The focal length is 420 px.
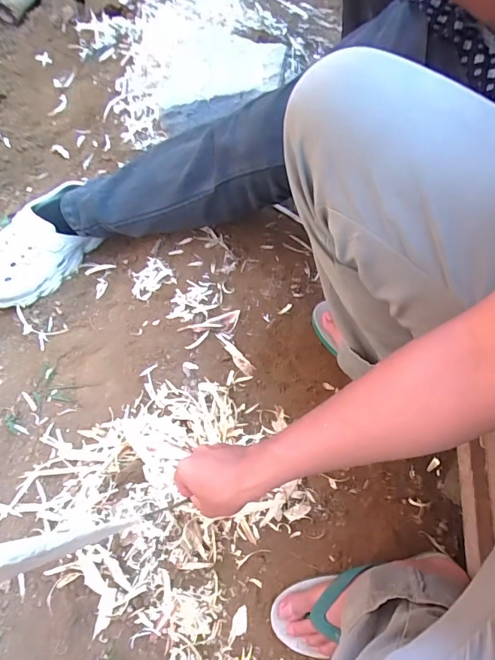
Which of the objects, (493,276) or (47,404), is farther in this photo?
(47,404)

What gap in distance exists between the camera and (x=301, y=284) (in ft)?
2.434

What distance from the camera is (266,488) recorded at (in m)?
0.390

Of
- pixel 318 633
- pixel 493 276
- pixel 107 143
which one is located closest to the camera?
pixel 493 276

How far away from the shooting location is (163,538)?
0.583 metres

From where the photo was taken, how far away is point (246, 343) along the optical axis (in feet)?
2.232

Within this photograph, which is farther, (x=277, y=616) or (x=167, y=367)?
(x=167, y=367)

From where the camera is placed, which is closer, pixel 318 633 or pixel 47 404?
pixel 318 633

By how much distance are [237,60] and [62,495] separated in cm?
82.2

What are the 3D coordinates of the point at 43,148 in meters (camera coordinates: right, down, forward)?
(-0.430, -0.381, 1.001)

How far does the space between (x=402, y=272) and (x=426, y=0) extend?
1.405 feet

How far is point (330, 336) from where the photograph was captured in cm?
69.0

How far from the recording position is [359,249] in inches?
14.41

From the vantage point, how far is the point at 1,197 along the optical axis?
37.26 inches

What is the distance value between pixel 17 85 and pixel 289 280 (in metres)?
0.851

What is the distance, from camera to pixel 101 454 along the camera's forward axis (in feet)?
2.059

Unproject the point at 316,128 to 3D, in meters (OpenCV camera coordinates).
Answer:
(0.056, -0.156, 0.348)

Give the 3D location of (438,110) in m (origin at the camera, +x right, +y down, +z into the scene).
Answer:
(0.150, -0.168, 0.336)

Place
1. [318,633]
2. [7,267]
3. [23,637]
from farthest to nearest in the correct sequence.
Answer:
[7,267]
[23,637]
[318,633]

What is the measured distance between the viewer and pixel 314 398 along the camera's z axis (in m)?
0.654

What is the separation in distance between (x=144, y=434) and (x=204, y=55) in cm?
74.0

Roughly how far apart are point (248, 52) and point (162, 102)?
198 millimetres

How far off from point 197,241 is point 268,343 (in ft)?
0.726
